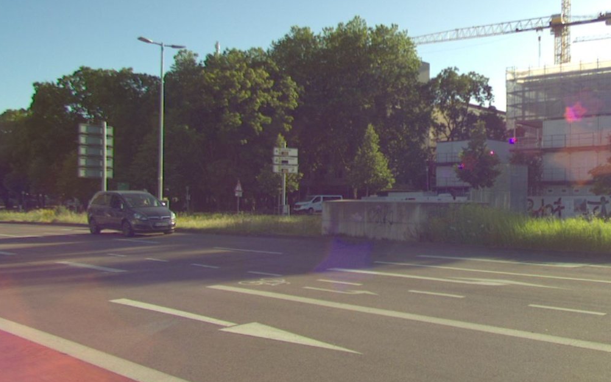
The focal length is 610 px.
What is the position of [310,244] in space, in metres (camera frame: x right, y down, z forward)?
(0.19, 1.54, 18.49)

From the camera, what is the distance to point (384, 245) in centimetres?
1665

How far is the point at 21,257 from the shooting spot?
16.9m

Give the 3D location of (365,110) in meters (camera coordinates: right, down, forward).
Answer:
(7.42, -9.43, 73.12)

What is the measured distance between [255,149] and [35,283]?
175ft

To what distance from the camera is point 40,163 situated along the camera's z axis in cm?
8342

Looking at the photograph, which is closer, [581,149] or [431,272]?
[431,272]

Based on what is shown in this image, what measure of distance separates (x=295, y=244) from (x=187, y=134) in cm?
4397

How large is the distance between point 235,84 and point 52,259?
48875 millimetres

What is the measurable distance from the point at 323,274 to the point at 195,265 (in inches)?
135

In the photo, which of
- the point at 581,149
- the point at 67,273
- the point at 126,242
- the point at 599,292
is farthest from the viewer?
the point at 581,149

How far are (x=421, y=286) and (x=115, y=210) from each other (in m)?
16.8

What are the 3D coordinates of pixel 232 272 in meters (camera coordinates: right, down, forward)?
(-1.39, 1.55, 12.37)

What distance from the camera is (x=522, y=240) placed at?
13.7 metres

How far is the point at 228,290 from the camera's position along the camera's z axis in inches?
392

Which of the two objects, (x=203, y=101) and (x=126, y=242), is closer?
(x=126, y=242)

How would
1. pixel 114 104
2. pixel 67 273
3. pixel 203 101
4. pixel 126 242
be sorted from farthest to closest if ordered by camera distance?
pixel 114 104
pixel 203 101
pixel 126 242
pixel 67 273

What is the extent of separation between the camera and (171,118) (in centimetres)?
6622

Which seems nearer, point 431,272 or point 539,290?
point 539,290

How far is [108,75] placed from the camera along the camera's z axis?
260 ft

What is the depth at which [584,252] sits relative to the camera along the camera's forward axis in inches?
489

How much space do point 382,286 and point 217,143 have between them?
62194 millimetres

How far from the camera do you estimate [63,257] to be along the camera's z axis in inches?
655
